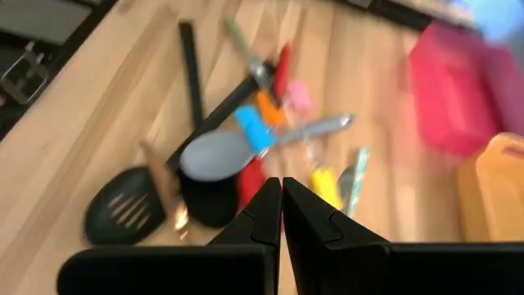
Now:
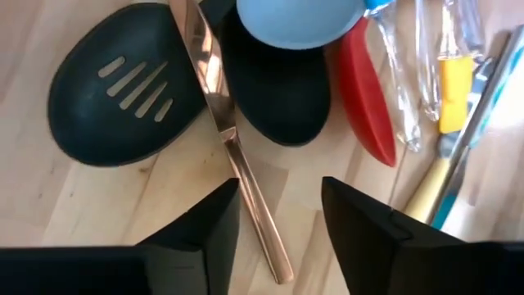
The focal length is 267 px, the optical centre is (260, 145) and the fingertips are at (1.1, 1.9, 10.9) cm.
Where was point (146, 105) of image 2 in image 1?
[132, 220]
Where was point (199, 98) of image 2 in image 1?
[161, 211]
